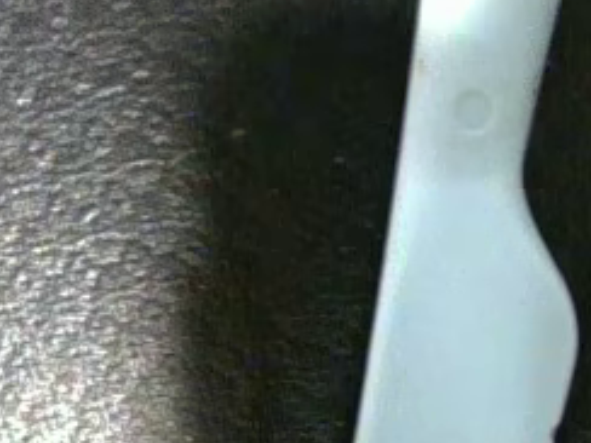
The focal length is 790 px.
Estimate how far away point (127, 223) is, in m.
0.083
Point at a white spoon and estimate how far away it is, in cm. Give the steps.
Position in the image: (466, 294)
Opposite edges: (377, 304), (577, 341)
Apparent span = sqrt((577 - 377)**2 + (341 - 304)**2) = 203 px
Real span ~ 2.3 cm
Depth = focal length * real span / apparent span = 790 * 2.3 / 203 = 9.0 cm
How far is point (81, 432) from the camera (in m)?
0.090
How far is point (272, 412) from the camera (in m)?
0.090
